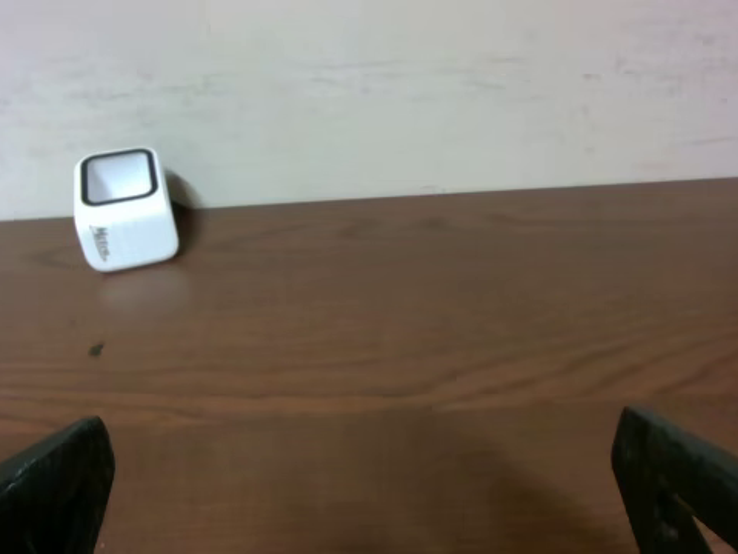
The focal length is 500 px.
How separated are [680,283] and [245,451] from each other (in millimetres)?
380

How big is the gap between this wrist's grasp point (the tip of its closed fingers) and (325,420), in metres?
0.231

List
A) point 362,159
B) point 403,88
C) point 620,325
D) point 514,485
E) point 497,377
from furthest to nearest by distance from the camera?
point 362,159
point 403,88
point 620,325
point 497,377
point 514,485

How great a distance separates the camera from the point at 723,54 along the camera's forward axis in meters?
0.526

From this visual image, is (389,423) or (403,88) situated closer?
(389,423)

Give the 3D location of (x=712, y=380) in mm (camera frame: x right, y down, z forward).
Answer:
(228, 69, 336)

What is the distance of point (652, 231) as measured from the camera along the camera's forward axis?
51.5cm

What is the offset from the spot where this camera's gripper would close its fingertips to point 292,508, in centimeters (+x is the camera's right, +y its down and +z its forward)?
(-3.8, 8.9, 17.0)

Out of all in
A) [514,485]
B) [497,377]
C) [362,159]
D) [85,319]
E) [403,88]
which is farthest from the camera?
[362,159]

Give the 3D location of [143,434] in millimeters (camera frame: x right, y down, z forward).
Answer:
(-143, 100, 311)

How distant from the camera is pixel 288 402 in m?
0.331

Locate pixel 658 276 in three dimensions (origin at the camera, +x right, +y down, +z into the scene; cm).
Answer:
(25.5, -0.1, 44.6)

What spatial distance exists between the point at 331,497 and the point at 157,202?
0.320m

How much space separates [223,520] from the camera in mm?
260

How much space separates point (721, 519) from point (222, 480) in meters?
0.262

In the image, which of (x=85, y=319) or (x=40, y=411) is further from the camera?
(x=85, y=319)

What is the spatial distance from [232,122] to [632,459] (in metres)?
0.529

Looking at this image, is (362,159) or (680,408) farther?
(362,159)

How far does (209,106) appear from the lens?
1.735ft

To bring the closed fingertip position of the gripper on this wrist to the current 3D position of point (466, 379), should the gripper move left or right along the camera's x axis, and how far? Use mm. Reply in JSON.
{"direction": "right", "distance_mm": 70}

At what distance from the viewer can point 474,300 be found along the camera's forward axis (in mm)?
423

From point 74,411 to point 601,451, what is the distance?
1.099 feet

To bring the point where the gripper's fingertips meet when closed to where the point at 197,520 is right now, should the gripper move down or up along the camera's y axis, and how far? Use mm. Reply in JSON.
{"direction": "down", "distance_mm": 94}

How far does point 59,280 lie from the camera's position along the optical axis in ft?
1.552

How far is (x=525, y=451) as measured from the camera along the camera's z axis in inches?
11.52

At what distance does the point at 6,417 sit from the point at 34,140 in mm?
352

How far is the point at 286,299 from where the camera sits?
435 mm
